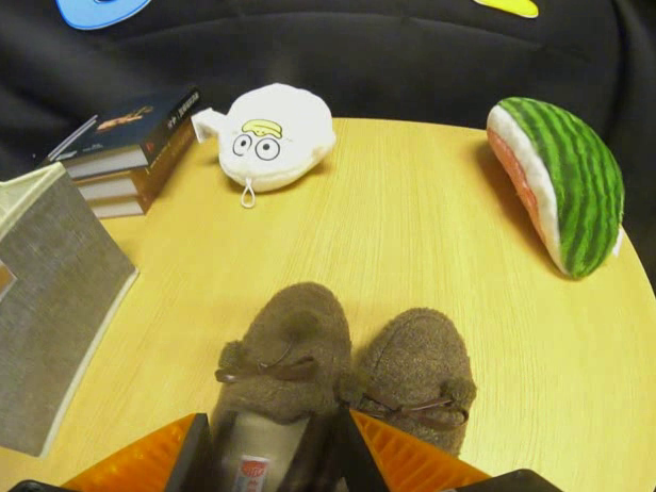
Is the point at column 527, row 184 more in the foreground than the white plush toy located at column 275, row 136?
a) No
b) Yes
b) Yes

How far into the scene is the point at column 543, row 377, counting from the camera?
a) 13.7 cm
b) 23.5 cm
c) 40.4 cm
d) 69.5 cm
b) 23.5 cm

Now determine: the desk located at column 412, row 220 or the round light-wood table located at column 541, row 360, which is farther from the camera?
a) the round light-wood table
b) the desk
b) the desk

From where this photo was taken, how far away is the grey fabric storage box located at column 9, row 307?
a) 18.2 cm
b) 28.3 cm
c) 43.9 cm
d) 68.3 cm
a) 18.2 cm

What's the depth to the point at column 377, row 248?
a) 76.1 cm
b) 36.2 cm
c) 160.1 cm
b) 36.2 cm

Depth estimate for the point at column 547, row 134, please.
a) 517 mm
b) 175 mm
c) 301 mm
c) 301 mm

